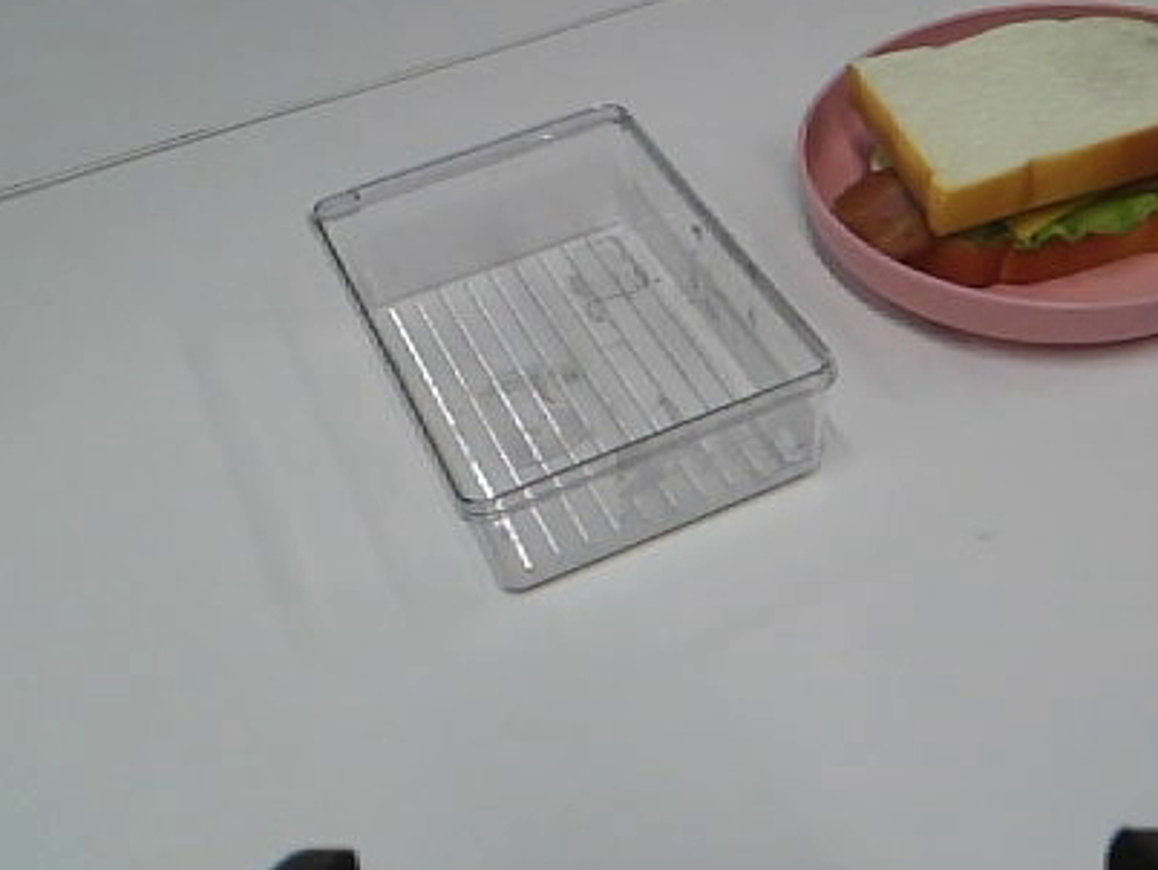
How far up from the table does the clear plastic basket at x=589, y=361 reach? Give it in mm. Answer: 46 millimeters
